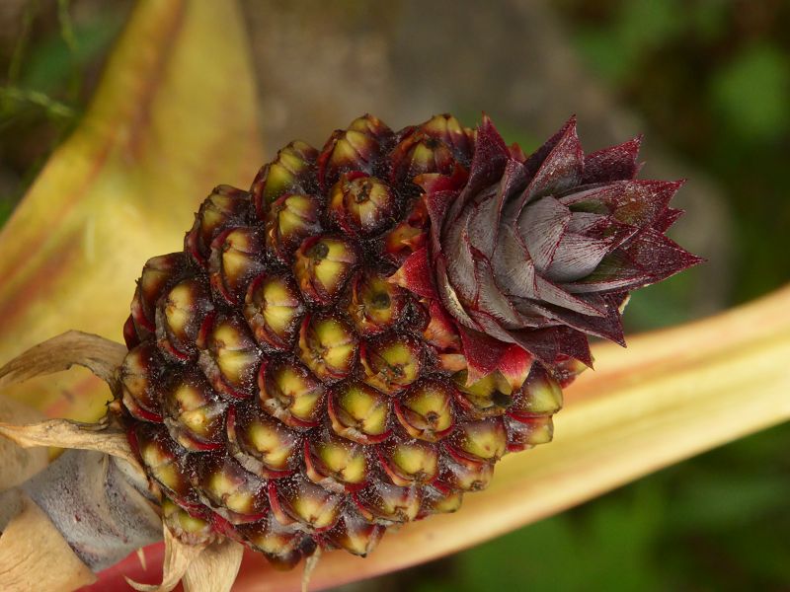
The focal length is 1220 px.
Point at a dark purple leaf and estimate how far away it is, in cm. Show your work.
Pixel: (612, 163)
Endpoints: (582, 177), (638, 151)
Apparent size = sqrt((638 - 582)^2 + (177 - 151)^2) = 62 px
Physical size: about 1.4 cm
Depth = focal length * physical size / apparent size = 1220 * 1.4 / 62 = 27.5 cm
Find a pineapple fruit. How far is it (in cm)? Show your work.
Pixel: (379, 328)
Endpoints: (142, 462), (664, 182)
Apparent size = sqrt((664 - 142)^2 + (462 - 182)^2) = 592 px
Physical size: about 13.2 cm
Depth = focal length * physical size / apparent size = 1220 * 13.2 / 592 = 27.2 cm
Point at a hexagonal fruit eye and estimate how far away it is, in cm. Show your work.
Pixel: (274, 310)
Endpoints: (268, 273), (279, 349)
Apparent size = sqrt((279 - 268)^2 + (349 - 273)^2) = 77 px
Physical size: about 1.7 cm
Depth = focal length * physical size / apparent size = 1220 * 1.7 / 77 = 26.9 cm
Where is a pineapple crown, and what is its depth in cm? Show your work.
Pixel: (539, 247)
Endpoints: (418, 294), (681, 182)
Apparent size = sqrt((681 - 418)^2 + (294 - 182)^2) = 286 px
Physical size: about 6.1 cm
Depth = focal length * physical size / apparent size = 1220 * 6.1 / 286 = 26.0 cm
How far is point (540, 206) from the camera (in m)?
0.258
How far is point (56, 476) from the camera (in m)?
0.323
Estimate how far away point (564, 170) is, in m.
0.262
